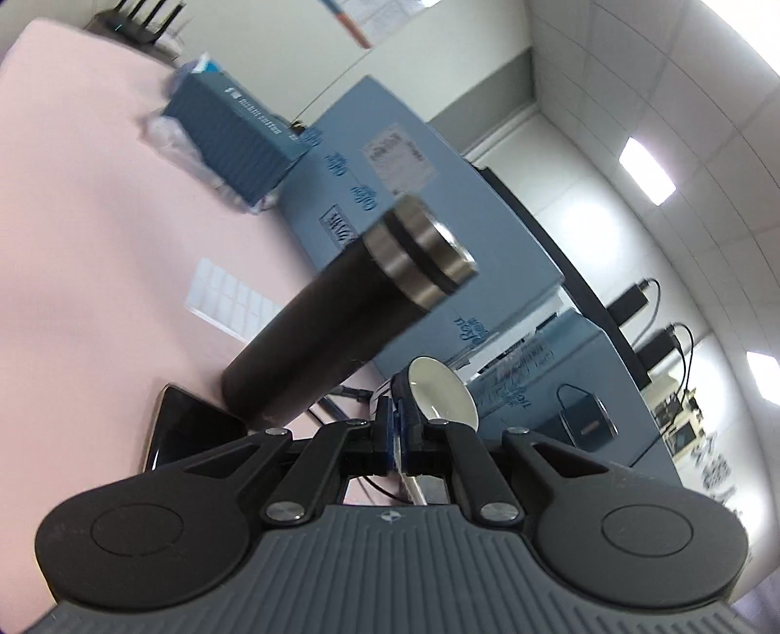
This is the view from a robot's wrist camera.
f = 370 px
**Question:** To set a cup at the far right of the pair in the image, next to which object should it go, the black tumbler or the phone?
**Answer:** the black tumbler

**Question:** If someone looked at this image through the back of the sheet, on which side of the black tumbler would they see the phone, left or right?
**Answer:** right

